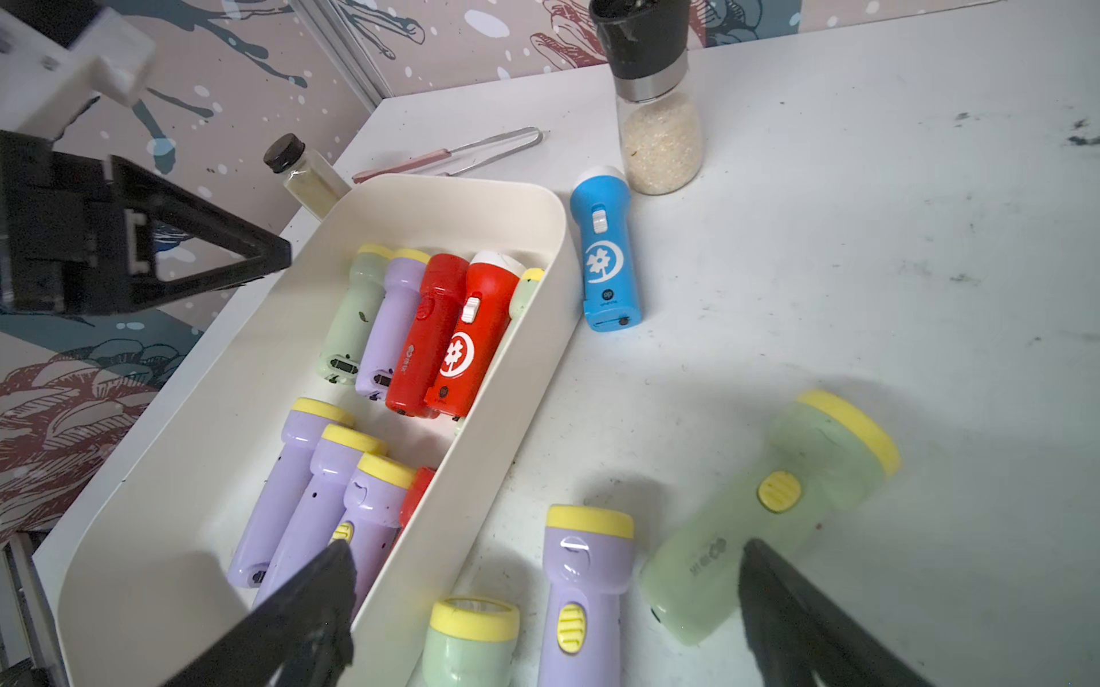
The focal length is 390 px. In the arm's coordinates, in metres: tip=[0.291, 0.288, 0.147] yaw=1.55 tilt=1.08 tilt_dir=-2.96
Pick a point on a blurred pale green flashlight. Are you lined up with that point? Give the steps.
Blurred pale green flashlight: pixel (768, 511)
Spot straight below the gripper: (629, 585)
Offset right in the image ≈ 0.065 m
Offset up in the image ≈ 0.024 m
Image right, in the arm's axes = (cos(yaw), sin(yaw)) = (cos(1.55), sin(1.55)) = (0.021, 1.000)
Image up, in the arm's axes = (-sin(yaw), cos(yaw)) = (-1.000, 0.021)
Move = offset right × image right + offset up × image up = 0.065 × (0.021, 1.000) + 0.024 × (-1.000, 0.021) = (-0.023, 0.066) m
Goal = tip + move = (0.291, 0.288) + (-0.023, 0.066) = (0.268, 0.354) m
Distance to move = √((-0.023)² + 0.066²) = 0.070 m
Lined up (within 0.02 m)? 0.070 ≥ 0.02, so no
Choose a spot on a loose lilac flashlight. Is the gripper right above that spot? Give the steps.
Loose lilac flashlight: pixel (586, 571)
Spot straight below the gripper: (629, 585)
Offset right in the image ≈ -0.016 m
Offset up in the image ≈ 0.005 m
Image right, in the arm's axes = (cos(yaw), sin(yaw)) = (cos(1.55), sin(1.55)) = (0.021, 1.000)
Image up, in the arm's axes = (-sin(yaw), cos(yaw)) = (-1.000, 0.021)
Move = offset right × image right + offset up × image up = -0.016 × (0.021, 1.000) + 0.005 × (-1.000, 0.021) = (-0.005, -0.016) m
Goal = tip + move = (0.291, 0.288) + (-0.005, -0.016) = (0.286, 0.272) m
Distance to move = √((-0.005)² + (-0.016)²) = 0.017 m
Lined up (within 0.02 m)? 0.017 < 0.02, so yes
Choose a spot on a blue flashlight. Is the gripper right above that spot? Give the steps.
Blue flashlight: pixel (605, 262)
Spot straight below the gripper: (629, 585)
Offset right in the image ≈ 0.005 m (measured in the arm's xy plane; from this camera angle, the point appears left of the landing spot)
Offset up in the image ≈ 0.179 m
Image right, in the arm's axes = (cos(yaw), sin(yaw)) = (cos(1.55), sin(1.55)) = (0.021, 1.000)
Image up, in the arm's axes = (-sin(yaw), cos(yaw)) = (-1.000, 0.021)
Move = offset right × image right + offset up × image up = 0.005 × (0.021, 1.000) + 0.179 × (-1.000, 0.021) = (-0.179, 0.009) m
Goal = tip + move = (0.291, 0.288) + (-0.179, 0.009) = (0.112, 0.297) m
Distance to move = √((-0.179)² + 0.009²) = 0.179 m
Lined up (within 0.02 m)? 0.179 ≥ 0.02, so no
